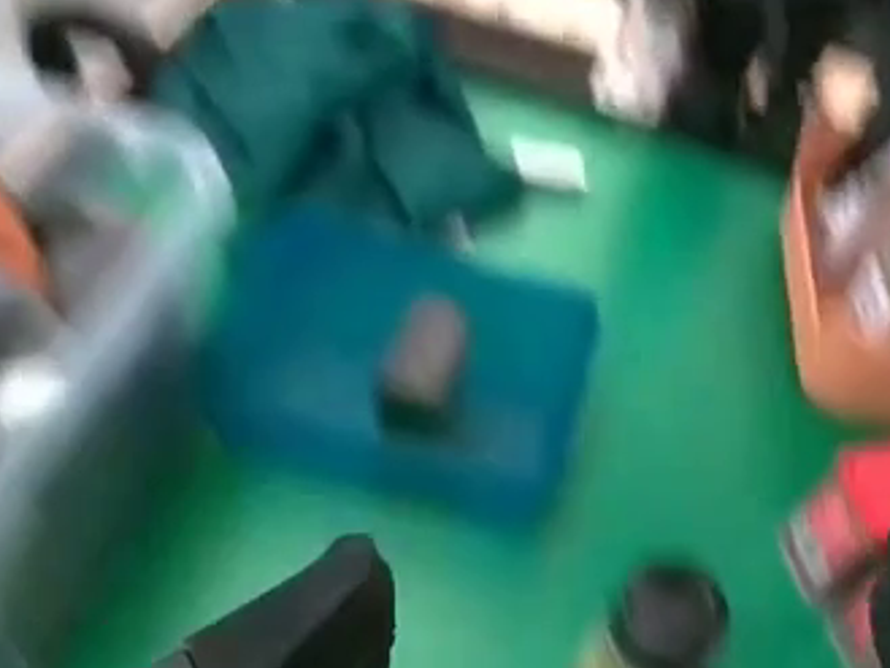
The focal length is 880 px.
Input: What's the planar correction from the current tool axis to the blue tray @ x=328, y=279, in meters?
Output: left: 0.137 meters, down: 0.036 meters
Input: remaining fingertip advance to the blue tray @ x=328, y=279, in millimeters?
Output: 400 millimeters
